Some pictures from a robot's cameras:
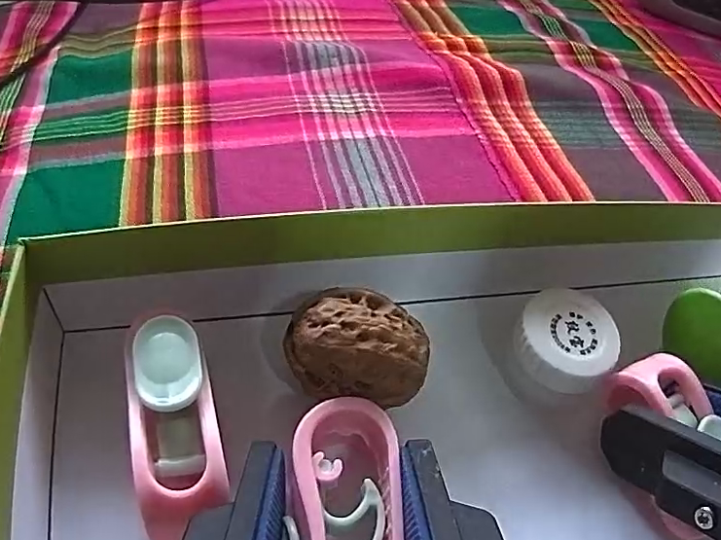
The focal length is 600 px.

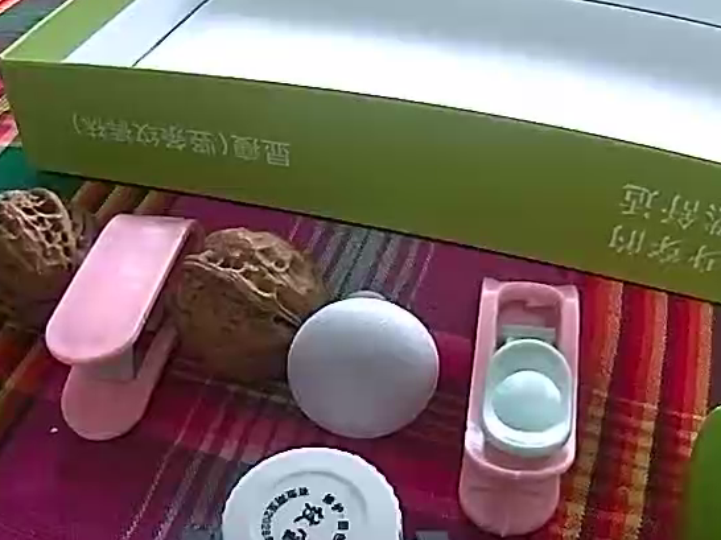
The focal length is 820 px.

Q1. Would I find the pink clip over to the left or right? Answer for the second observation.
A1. left

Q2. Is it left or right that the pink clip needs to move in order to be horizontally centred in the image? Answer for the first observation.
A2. right

